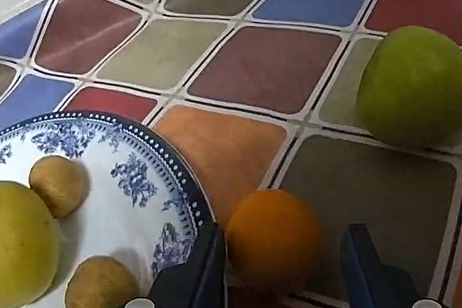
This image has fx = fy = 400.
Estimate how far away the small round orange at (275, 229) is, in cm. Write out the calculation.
Physical size ≈ 3.3 cm
Edge pixels: (260, 290), (286, 191)
Size in the image = √((286 - 260)² + (290 - 191)²) = 102 px
Distance from the camera = focal length × physical size / size in the image = 400 × 3.3 / 102 = 12.9 cm
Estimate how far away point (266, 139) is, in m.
0.181
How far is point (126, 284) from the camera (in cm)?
12.0
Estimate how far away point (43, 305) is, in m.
0.132
